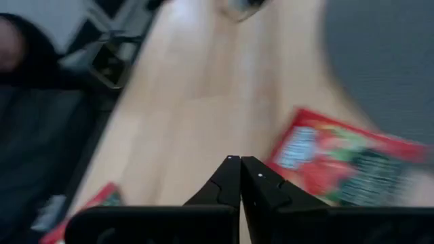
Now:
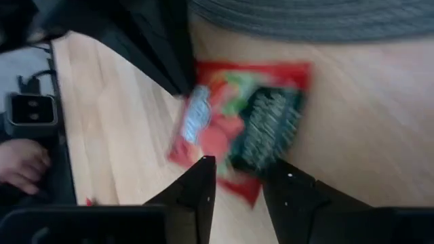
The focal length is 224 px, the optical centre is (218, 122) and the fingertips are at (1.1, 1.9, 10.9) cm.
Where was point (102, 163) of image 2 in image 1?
[152, 160]
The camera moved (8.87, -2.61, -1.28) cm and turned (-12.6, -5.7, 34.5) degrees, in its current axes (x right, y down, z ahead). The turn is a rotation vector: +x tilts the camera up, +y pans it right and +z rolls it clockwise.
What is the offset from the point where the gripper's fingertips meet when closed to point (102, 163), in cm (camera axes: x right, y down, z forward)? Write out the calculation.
Same point in image 1: (152, 160)
Lens distortion: small
Corrected for the turn = (152, 160) rotated by (12.6, 5.7, -34.5) degrees = (193, 136)
Shift in x = 193 − 102 = 91 px
Pixels from centre = 193 − 218 = -25 px
Depth = (focal length × move right − pixels from centre × move ahead) / shift = (224 × 8.87 − (-25) × (-1.28)) / 91 = (1986.88 − 32) / 91 = 1954.88 / 91 = 21.5 cm
Right of the camera ≈ -11.3 cm
Down from the camera ≈ 4.0 cm
Offset = (right, down, depth) − fingertips = (-11.3, 4.0, 21.5) − (1.1, 1.9, 10.9) = (-12.4, 2.1, 10.6) cm
Would closing now pinch that exact spot? no
